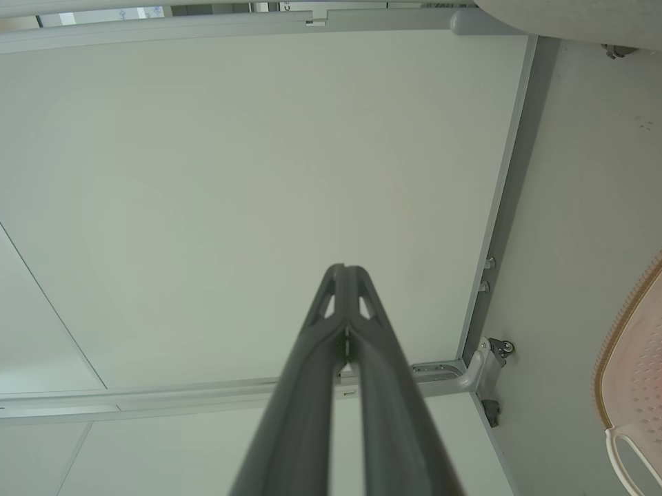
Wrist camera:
<question>Determine whether pixel <99, 89> or pixel <167, 352> is closer to the camera.
A: pixel <99, 89> B: pixel <167, 352></question>
<answer>A</answer>
<question>Which is closest to the camera between pixel <593, 164> and pixel <528, 375>?
A: pixel <593, 164> B: pixel <528, 375></question>
<answer>A</answer>
<question>For this photo, is pixel <284, 346> or pixel <576, 122> closer to the camera?
A: pixel <576, 122> B: pixel <284, 346></question>
<answer>A</answer>
<question>Could you work out the distance between pixel <99, 89> and pixel <528, 375>?
A: 9933 millimetres B: 4846 millimetres C: 1153 millimetres D: 2364 millimetres</question>
<answer>C</answer>
<question>how far away is pixel <194, 304> from the camera in this shot
A: 923 millimetres B: 507 millimetres</question>
<answer>A</answer>
